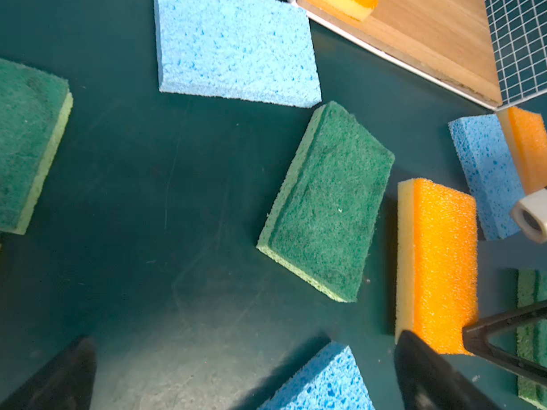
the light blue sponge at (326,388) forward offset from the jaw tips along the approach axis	4 centimeters.
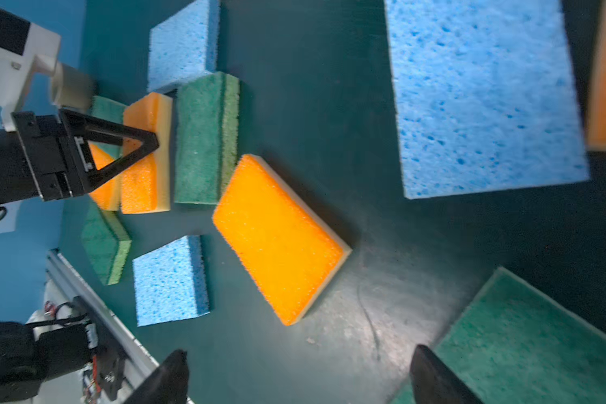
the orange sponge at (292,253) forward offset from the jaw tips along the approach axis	10 centimeters.
